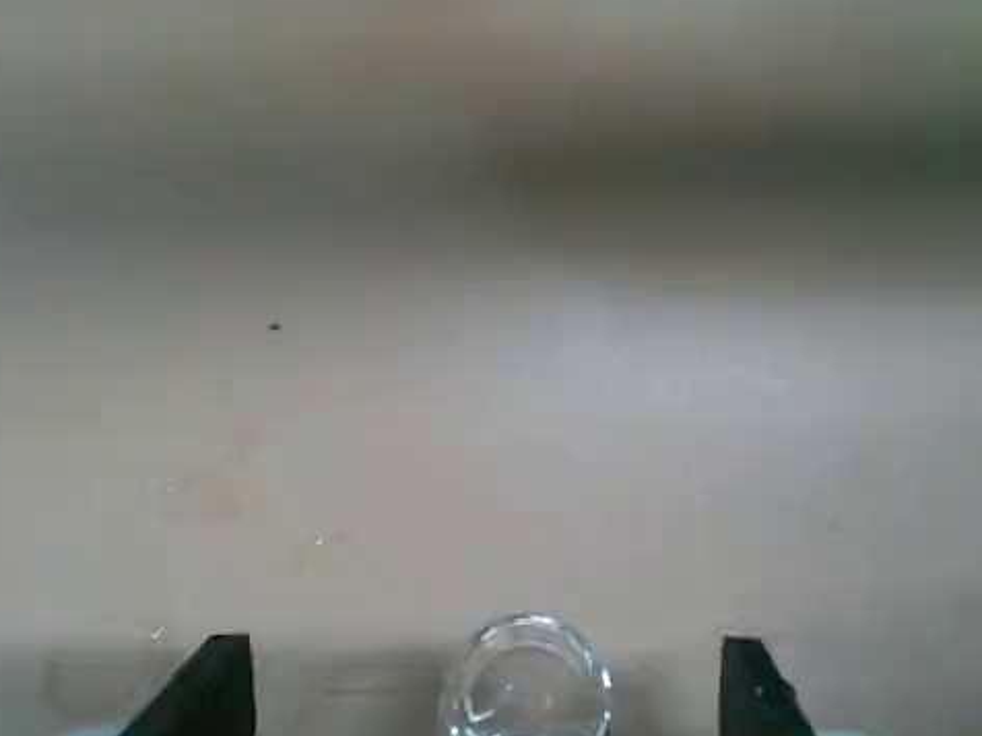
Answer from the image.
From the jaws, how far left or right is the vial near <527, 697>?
0.8 centimetres to the right
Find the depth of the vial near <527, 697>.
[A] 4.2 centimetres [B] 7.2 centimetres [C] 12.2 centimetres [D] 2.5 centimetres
C
